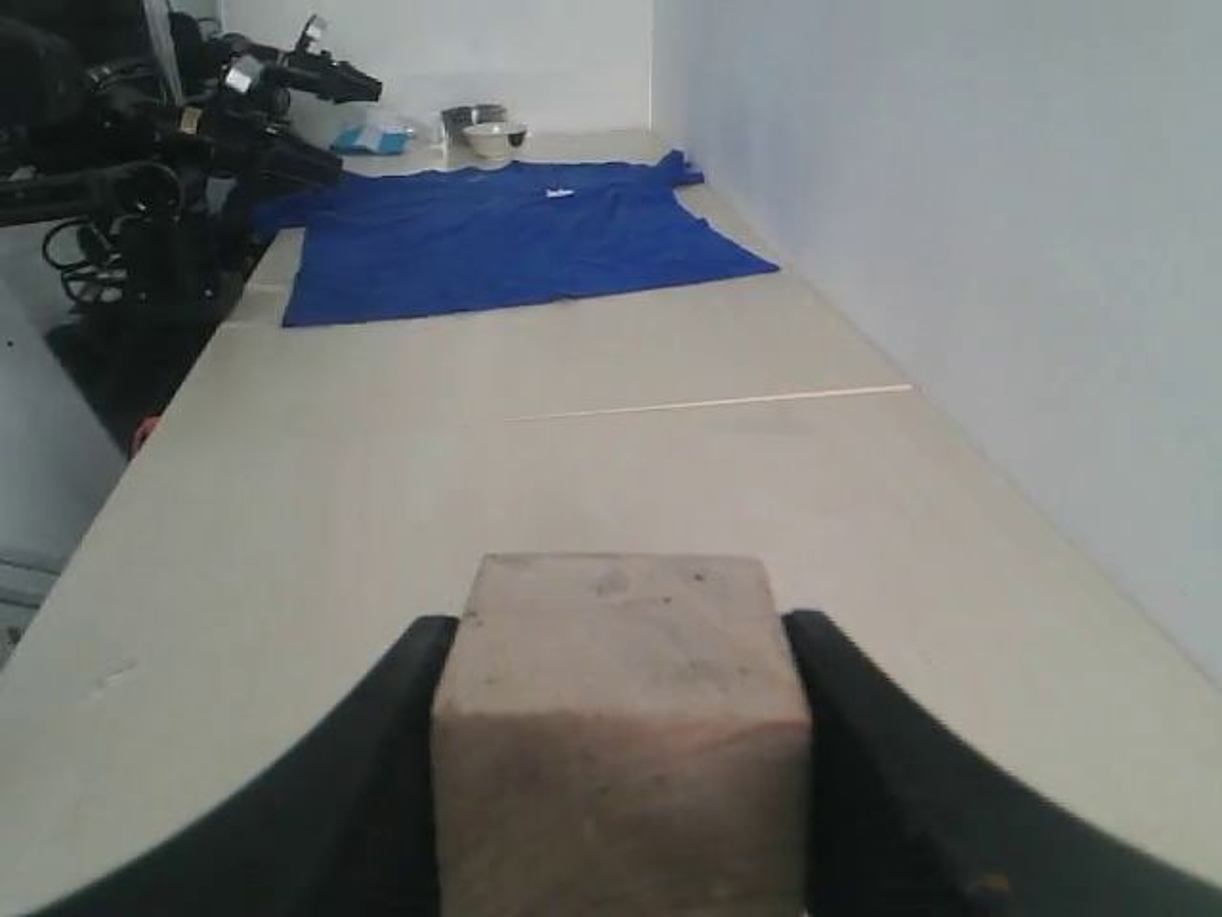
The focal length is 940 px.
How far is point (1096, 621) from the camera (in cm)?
60.1
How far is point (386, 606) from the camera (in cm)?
62.6
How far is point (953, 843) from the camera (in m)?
0.066
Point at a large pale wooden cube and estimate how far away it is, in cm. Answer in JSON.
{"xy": [621, 717], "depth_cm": 9.0}
